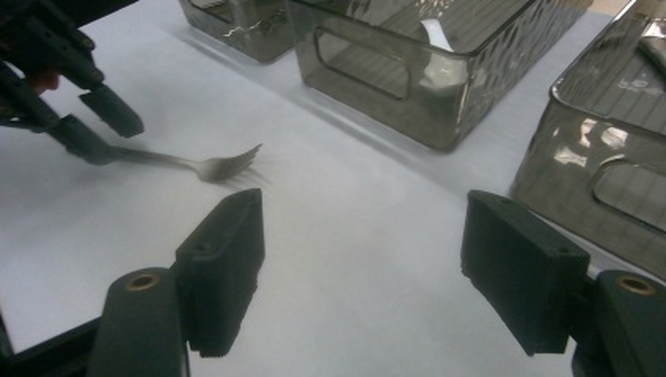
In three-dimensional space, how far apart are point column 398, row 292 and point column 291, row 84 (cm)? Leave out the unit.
20.8
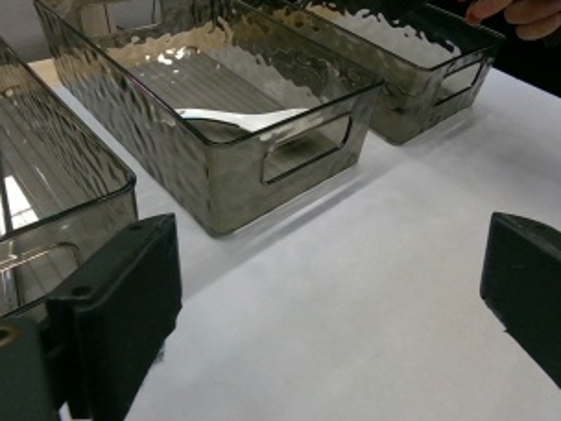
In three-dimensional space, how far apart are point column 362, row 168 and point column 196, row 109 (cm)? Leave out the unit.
15.0
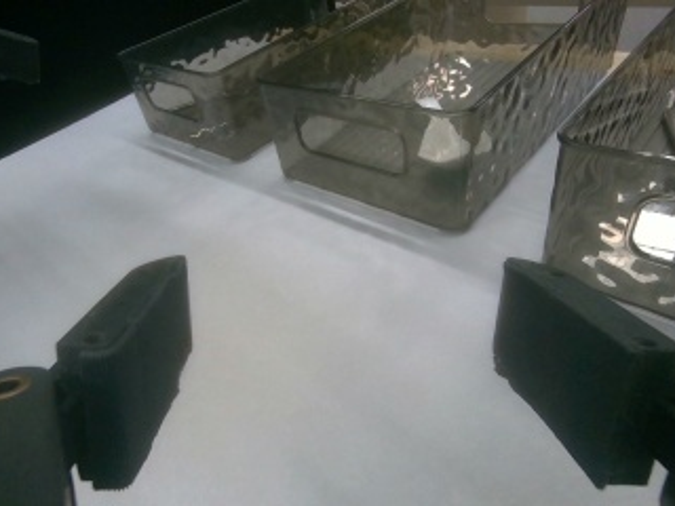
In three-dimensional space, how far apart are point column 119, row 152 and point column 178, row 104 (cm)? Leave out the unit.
9.4
